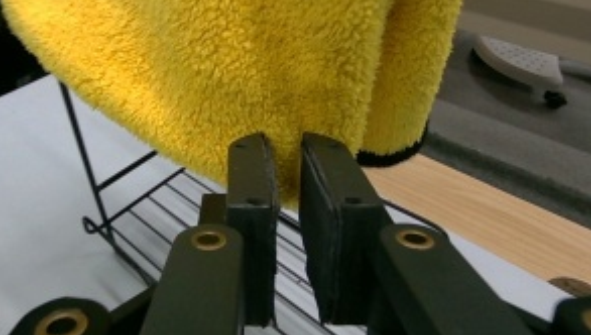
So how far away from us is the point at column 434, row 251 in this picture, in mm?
~71 millimeters
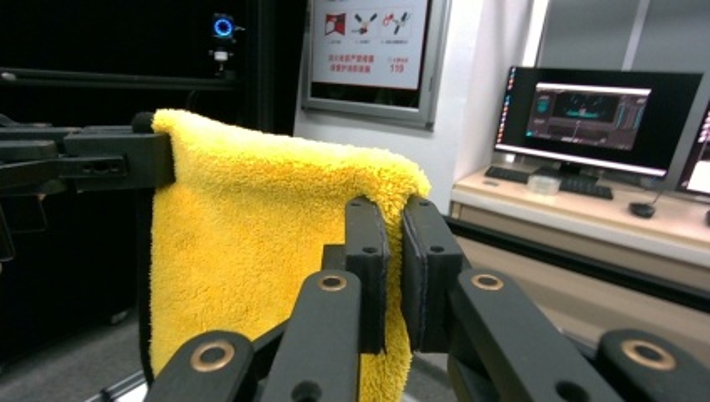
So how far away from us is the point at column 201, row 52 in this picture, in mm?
~1310 millimeters
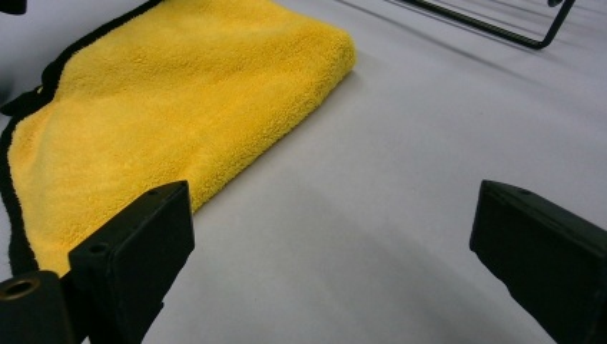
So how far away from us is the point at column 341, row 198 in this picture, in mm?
~152 millimeters
